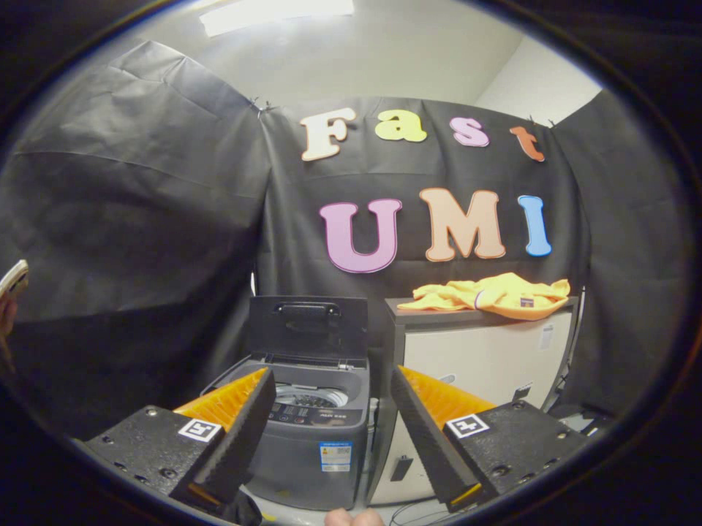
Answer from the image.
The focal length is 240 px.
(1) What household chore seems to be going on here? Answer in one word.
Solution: Laundry
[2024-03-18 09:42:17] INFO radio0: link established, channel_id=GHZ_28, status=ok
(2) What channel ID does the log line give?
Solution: The log line gives the channel ID as GHZ_28.
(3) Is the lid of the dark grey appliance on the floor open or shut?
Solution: The lid is open.
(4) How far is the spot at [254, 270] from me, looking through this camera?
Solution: About 33.3 inches from the camera.
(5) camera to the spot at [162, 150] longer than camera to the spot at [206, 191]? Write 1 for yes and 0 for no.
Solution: 0
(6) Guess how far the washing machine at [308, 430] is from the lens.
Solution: Depth: 13.9 inches.
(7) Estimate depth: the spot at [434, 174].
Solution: It's about 33.8 inches away.
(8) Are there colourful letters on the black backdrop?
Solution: Yes, there are colourful letters on the black backdrop.
